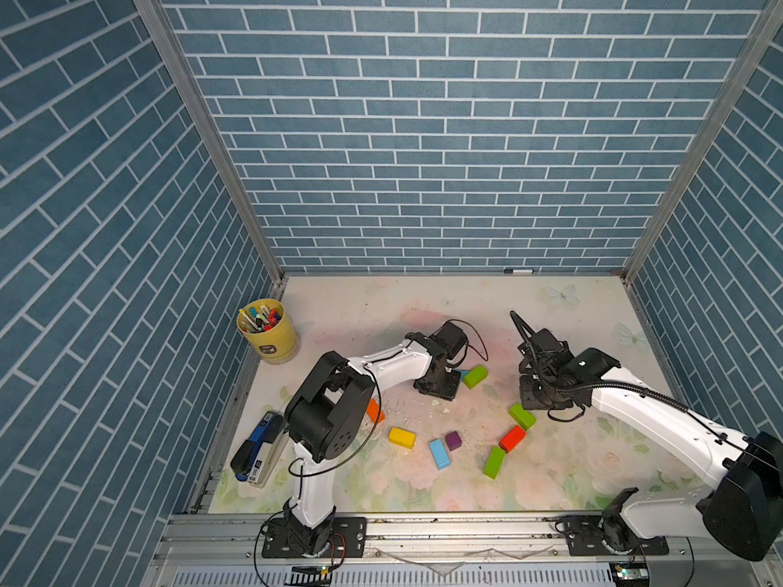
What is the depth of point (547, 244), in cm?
118.1
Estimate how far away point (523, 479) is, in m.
0.834
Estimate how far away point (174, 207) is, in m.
0.792
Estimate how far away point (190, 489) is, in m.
0.846
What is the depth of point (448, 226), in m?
1.129
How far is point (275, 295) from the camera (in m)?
1.240
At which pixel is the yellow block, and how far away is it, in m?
(405, 439), 0.871 m
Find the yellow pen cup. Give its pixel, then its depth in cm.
(263, 322), 97.7 cm
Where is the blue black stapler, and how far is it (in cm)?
(254, 461), 81.3 cm
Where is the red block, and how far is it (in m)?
(509, 443), 0.857 m
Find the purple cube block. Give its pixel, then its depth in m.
(454, 441), 0.863 m
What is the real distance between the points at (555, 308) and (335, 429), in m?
0.842
